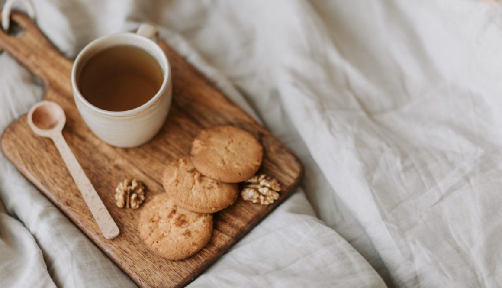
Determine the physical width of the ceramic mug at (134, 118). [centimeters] Around 7.9 centimeters, I'd say.
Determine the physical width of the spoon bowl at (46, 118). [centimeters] Around 3.4 centimeters, I'd say.
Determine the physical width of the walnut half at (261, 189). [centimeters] Around 2.5 centimeters, I'd say.
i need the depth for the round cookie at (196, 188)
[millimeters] Around 532 millimeters.
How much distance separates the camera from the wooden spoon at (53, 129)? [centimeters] Approximately 56.9 centimeters.
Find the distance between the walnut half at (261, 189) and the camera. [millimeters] It's about 546 millimeters away.
